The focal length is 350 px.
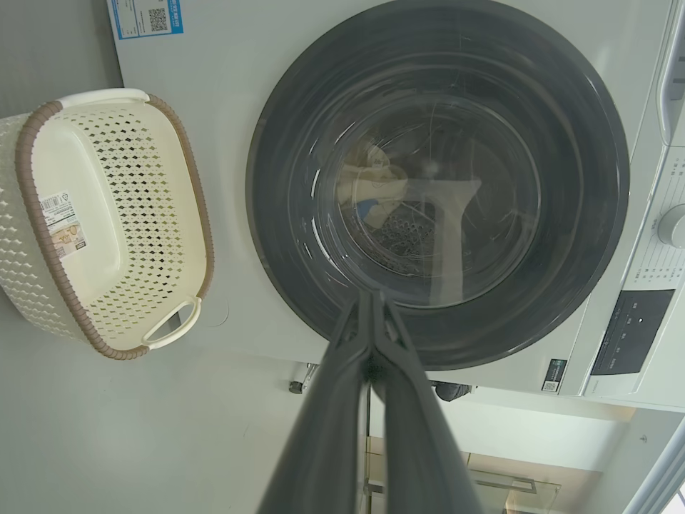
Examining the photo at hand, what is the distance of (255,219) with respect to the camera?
48.5 centimetres

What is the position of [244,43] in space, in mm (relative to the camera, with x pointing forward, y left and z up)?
(429, 122, 266)

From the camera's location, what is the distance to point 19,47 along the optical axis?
1.267 ft

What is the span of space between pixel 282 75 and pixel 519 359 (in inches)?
20.47

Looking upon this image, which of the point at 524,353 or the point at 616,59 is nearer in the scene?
the point at 616,59

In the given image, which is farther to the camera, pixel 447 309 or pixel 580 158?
pixel 447 309

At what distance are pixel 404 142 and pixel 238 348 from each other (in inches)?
17.89

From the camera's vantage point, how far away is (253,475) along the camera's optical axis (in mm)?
1084

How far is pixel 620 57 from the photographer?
1.092 feet

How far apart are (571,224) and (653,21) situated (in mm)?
226

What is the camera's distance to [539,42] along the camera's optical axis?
0.328 meters

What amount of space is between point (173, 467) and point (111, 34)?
0.772 meters

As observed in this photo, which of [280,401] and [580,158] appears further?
[280,401]

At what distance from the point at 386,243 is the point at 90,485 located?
0.571 meters

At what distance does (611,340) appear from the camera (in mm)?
462

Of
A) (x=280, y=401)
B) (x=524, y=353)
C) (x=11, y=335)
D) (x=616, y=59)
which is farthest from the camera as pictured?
(x=280, y=401)

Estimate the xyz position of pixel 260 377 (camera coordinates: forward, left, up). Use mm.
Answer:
(1081, 247, -370)

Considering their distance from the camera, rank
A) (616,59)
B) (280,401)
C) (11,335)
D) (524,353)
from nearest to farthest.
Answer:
(616,59) → (11,335) → (524,353) → (280,401)

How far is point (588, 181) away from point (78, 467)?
0.775m

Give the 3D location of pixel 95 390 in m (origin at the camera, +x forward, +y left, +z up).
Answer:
(0.527, 0.363, -0.197)

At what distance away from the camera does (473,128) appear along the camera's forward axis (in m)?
0.418

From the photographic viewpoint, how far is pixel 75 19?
1.455ft

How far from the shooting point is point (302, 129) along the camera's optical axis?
1.430 feet
